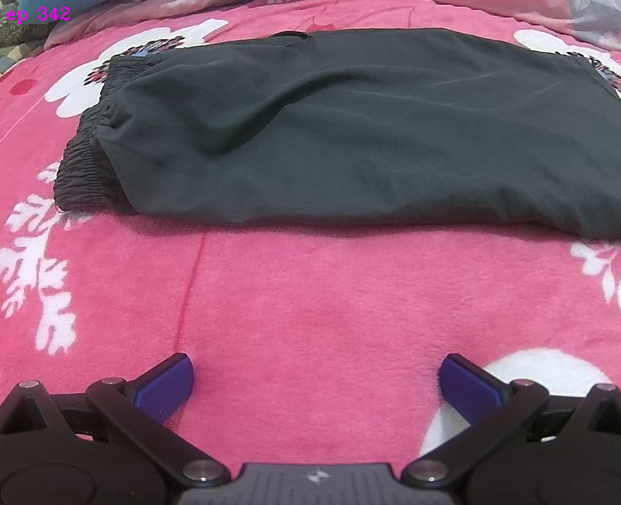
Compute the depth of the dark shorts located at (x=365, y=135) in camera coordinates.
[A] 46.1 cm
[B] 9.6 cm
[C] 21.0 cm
C
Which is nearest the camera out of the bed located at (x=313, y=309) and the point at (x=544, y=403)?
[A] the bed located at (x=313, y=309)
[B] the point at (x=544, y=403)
B
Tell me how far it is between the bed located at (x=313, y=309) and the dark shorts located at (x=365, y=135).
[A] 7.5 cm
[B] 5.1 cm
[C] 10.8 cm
C
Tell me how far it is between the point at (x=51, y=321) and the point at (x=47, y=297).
1.7 cm
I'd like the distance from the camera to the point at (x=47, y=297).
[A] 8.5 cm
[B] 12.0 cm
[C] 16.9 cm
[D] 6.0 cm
C
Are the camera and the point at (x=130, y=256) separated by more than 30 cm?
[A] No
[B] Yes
A
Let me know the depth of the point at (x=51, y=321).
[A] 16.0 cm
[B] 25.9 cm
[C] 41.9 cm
A
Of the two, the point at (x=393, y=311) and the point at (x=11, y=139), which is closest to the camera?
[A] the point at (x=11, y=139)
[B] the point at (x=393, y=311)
B
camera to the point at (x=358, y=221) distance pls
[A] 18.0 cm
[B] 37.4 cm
A
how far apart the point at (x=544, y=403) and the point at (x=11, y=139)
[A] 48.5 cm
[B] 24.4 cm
A
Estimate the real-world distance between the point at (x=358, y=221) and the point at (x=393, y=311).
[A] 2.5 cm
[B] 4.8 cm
B
